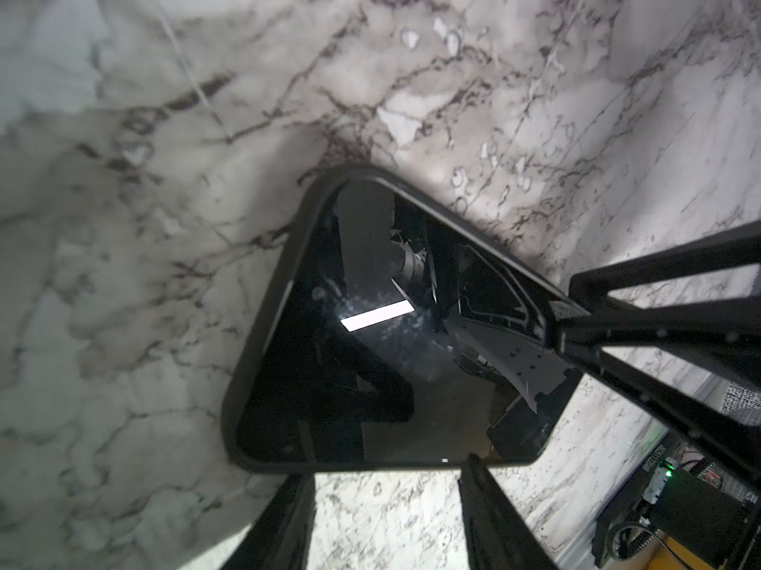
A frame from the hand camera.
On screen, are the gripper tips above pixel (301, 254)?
no

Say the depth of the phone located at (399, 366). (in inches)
approximately 3.7 in

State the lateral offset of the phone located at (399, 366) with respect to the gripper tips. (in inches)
right: 0.2 in

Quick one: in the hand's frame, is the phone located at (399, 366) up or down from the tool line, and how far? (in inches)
up: 1.1 in

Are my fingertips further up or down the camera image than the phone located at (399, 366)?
down

